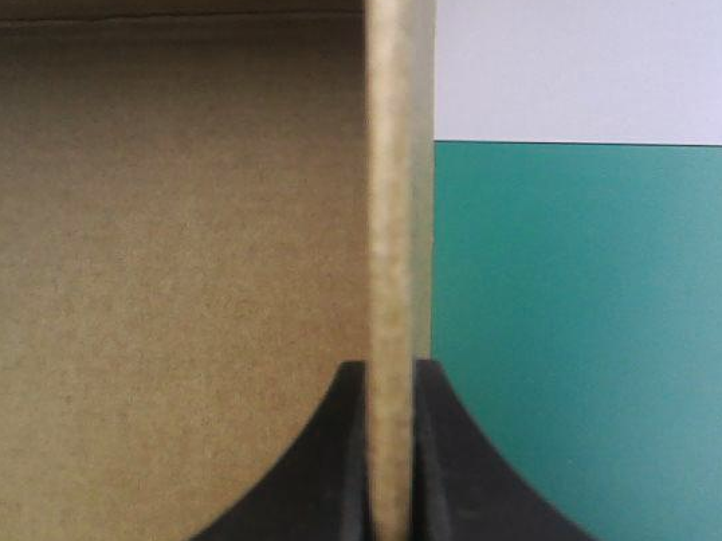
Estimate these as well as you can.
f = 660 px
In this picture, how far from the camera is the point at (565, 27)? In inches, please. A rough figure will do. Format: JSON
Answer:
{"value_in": 23}
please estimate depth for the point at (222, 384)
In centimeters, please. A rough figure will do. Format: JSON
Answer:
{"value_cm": 17}
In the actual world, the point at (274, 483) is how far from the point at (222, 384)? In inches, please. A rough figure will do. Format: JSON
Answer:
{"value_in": 4}
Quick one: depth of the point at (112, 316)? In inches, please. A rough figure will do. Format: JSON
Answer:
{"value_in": 7}
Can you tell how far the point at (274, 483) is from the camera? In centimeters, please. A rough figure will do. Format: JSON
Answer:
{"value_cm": 8}
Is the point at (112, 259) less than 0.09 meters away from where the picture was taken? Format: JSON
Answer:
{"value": false}
